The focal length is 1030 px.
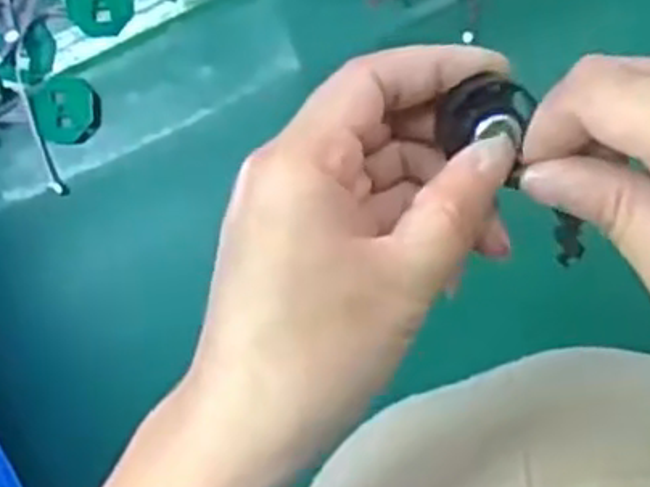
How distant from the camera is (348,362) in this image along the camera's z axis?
0.259 m

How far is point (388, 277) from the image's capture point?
0.854 feet

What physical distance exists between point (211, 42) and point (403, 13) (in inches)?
4.09

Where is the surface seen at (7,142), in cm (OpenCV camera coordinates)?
(-16.8, -5.4, 56.0)

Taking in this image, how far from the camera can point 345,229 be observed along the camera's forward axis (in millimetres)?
258

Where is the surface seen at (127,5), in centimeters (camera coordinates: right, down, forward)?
(-10.6, -12.9, 56.8)

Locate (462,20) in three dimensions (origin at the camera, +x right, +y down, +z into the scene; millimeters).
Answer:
(74, -118, 547)

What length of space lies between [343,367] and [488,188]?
64 mm

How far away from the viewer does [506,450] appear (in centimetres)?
33.9

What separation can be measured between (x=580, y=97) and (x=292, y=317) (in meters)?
0.090

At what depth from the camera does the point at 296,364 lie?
252mm

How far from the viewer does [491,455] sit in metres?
0.339

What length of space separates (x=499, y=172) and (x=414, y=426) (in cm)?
13.3

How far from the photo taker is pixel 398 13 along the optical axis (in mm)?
542

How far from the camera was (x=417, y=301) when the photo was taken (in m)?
0.266

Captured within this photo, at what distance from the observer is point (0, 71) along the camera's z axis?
56.0 cm
